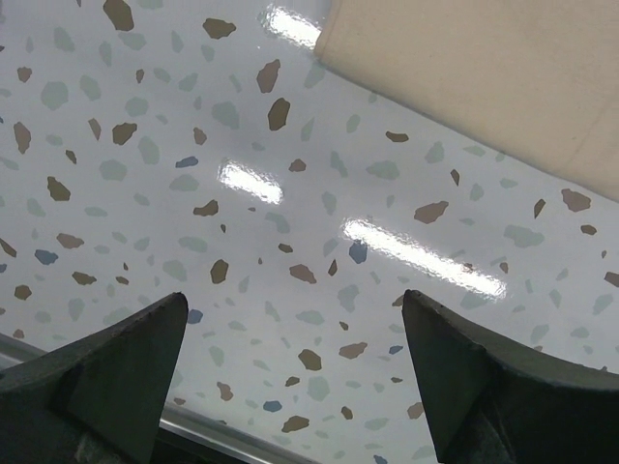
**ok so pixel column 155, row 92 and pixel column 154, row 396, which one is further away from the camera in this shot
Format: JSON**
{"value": "pixel column 155, row 92"}

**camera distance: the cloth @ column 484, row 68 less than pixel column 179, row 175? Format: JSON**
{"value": true}

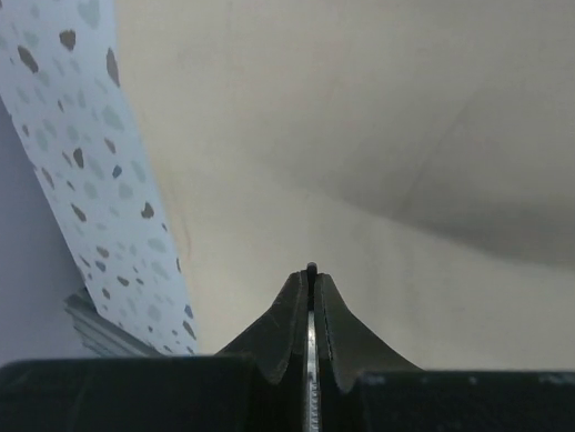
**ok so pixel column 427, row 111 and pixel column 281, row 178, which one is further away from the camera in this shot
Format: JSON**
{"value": "pixel column 281, row 178"}

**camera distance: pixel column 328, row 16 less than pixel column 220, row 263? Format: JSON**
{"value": true}

